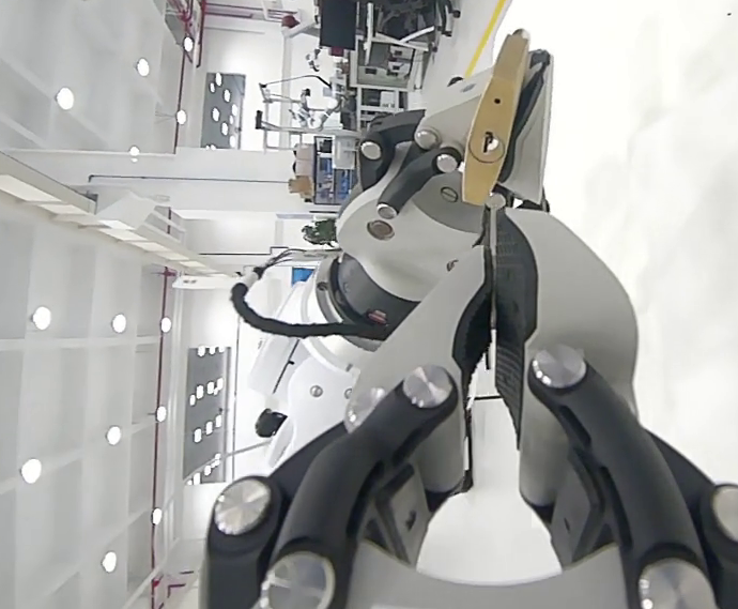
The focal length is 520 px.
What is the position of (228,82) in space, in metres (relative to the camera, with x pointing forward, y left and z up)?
(6.122, 1.653, 2.619)

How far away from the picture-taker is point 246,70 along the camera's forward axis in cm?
611.5

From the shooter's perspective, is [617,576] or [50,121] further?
[50,121]

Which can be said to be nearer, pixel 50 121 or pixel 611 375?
pixel 611 375

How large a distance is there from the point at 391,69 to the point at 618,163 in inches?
191.51

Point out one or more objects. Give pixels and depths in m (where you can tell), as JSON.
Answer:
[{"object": "lock", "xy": [492, 117], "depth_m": 0.173}, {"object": "key", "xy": [495, 202]}]

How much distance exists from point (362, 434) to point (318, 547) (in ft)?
0.059

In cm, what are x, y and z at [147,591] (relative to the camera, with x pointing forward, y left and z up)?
(597.9, 228.2, -296.7)

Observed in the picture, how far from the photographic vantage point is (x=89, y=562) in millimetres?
5285

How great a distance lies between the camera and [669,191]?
27.9 centimetres

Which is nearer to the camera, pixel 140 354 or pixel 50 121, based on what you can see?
pixel 50 121

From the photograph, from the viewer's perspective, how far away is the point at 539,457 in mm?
88

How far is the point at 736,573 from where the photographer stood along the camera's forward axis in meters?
0.059

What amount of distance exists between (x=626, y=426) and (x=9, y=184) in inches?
177.86

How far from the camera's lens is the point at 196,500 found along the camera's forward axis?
635.5 cm

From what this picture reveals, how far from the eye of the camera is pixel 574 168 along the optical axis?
407 mm

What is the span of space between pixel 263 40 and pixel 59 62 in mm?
2529

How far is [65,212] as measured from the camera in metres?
4.529
